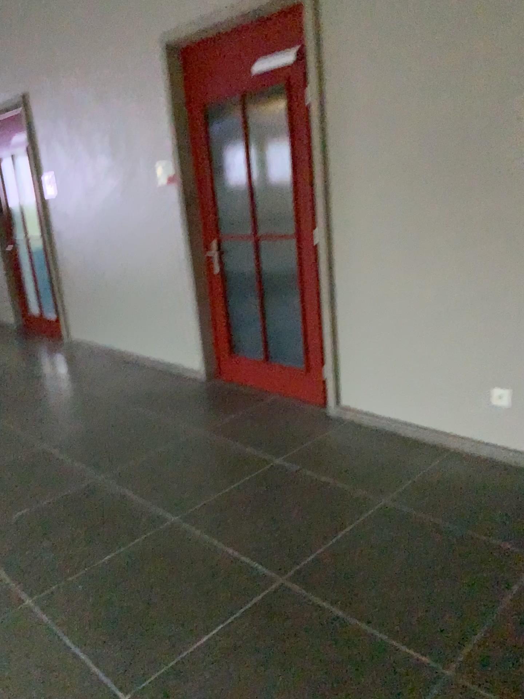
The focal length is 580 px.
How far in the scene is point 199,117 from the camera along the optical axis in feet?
13.1

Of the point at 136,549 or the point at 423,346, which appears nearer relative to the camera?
the point at 136,549

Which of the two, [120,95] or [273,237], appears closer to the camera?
[273,237]

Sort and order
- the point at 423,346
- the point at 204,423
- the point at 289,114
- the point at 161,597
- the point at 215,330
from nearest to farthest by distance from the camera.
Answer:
1. the point at 161,597
2. the point at 423,346
3. the point at 289,114
4. the point at 204,423
5. the point at 215,330

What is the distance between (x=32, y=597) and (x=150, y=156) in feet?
10.7

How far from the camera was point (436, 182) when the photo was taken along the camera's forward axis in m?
2.81

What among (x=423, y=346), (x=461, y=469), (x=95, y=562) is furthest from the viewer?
(x=423, y=346)

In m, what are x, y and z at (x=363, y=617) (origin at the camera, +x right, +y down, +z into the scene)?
(0.34, 0.92, 1.94)

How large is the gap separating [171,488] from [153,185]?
253cm

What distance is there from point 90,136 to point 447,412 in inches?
147

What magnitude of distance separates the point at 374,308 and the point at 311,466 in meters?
0.95

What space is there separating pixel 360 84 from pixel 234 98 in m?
1.03

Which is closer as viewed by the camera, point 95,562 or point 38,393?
point 95,562

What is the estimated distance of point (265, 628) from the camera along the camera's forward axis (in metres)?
1.93

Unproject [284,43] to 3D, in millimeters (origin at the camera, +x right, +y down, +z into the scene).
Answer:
(132, -1709, 3328)

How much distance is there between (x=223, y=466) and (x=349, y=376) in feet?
3.12

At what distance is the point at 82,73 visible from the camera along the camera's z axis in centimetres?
478

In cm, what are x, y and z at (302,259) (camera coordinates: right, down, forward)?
(26, -51, 359)

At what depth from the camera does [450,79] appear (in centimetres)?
264

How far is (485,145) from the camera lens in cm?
259

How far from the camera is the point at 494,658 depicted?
1.73 meters

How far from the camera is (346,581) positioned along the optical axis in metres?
2.12

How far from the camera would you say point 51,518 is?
2.73 metres
